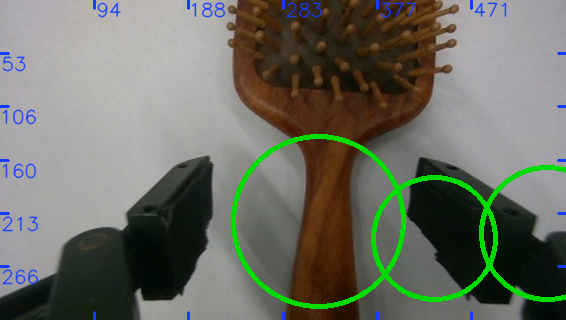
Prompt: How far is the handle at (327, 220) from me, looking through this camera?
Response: 0.108 m.

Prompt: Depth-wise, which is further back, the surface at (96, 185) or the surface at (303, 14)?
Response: The surface at (96, 185).

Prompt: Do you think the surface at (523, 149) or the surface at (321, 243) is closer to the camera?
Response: The surface at (321, 243).

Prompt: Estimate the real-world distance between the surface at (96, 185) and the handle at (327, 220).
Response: 0.097 m.

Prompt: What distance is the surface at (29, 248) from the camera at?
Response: 0.119 m.

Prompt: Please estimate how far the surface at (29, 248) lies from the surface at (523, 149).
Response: 0.217 m.

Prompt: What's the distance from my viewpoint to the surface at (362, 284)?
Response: 0.122 m.

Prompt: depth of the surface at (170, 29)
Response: 0.131 m.

